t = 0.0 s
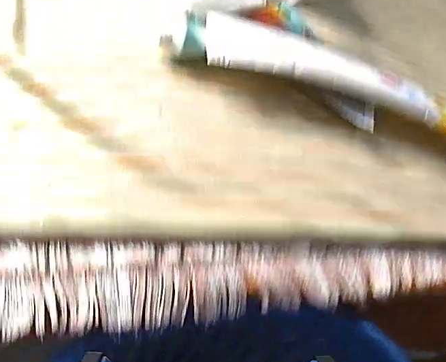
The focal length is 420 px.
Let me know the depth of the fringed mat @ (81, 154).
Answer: 16.0 cm
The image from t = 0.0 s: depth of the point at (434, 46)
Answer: 30.6 cm
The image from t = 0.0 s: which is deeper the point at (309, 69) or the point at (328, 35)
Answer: the point at (328, 35)
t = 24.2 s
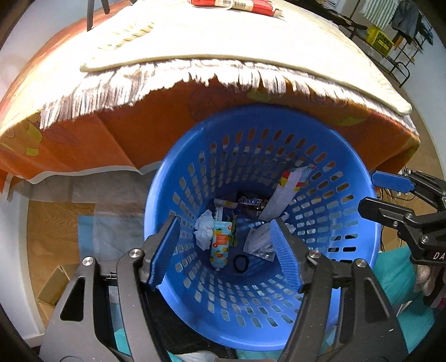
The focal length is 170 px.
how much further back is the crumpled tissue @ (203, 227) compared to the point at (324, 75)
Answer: 18.4 cm
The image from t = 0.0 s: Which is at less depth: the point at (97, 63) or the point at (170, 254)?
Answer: the point at (170, 254)
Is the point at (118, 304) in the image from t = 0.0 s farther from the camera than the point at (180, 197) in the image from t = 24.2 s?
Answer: no
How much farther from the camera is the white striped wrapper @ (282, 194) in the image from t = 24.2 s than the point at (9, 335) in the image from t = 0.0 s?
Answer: 15.9 cm
